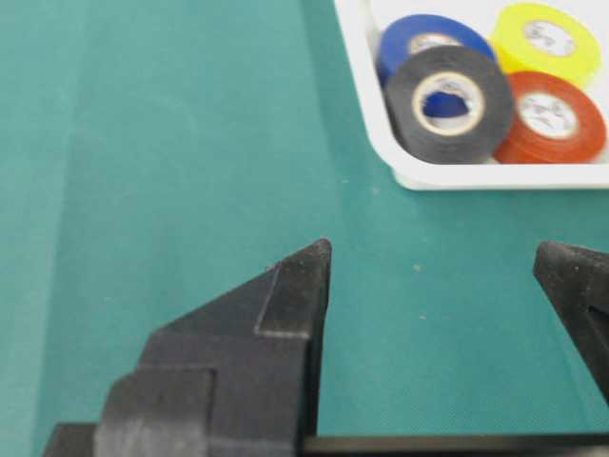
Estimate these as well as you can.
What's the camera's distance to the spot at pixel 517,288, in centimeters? It's 32.0cm away.
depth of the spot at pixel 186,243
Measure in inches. I'd estimate 12.2in.
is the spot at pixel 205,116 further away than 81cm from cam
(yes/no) No
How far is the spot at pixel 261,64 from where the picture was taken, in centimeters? I'd say 39.0cm.
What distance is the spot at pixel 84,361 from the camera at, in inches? 10.7in or so.
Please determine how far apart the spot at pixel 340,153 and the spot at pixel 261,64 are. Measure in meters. My estimate is 0.084m.
